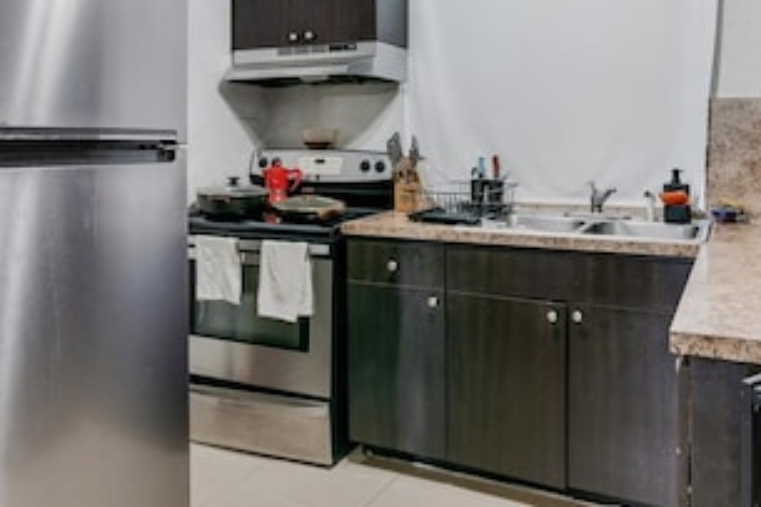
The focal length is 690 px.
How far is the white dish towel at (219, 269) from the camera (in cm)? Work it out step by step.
Edges: (216, 236), (216, 301)
Actual span ≈ 26.1 cm
Span in the image = 301 - 236 = 65 px
Distance from the camera = focal length * actual span / span in the image = 690 * 26.1 / 65 = 277.1 cm
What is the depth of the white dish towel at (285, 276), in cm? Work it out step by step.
Edges: (286, 241), (287, 322)
Actual span ≈ 31.3 cm
Span in the image = sqrt((287 - 286)^2 + (322 - 241)^2) = 81 px
Distance from the camera = focal length * actual span / span in the image = 690 * 31.3 / 81 = 266.6 cm
